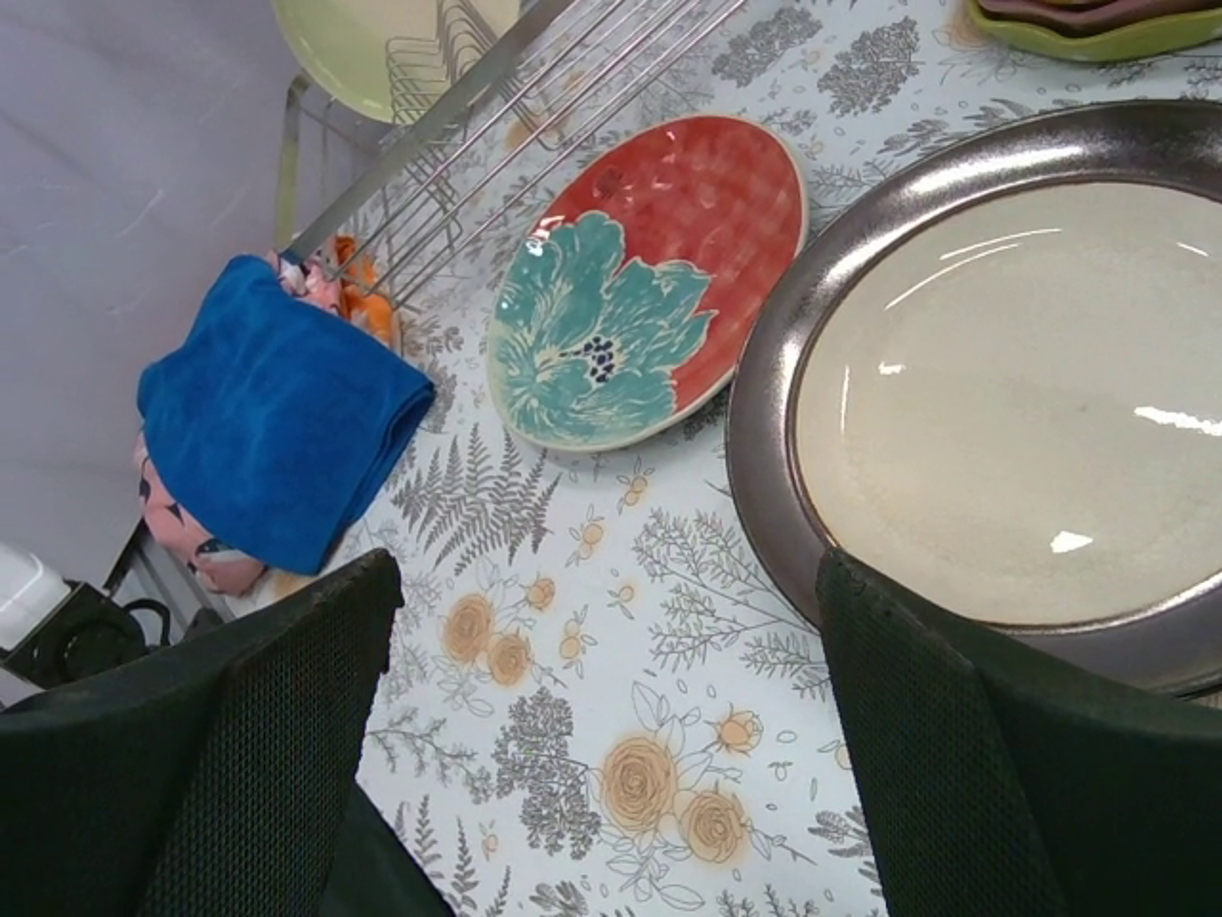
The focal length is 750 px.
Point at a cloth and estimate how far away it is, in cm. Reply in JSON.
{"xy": [281, 415], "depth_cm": 53.7}
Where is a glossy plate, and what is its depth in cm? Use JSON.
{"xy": [638, 285], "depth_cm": 44.0}
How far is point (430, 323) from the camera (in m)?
0.587
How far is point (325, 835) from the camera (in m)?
0.112
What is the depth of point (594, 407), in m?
0.416
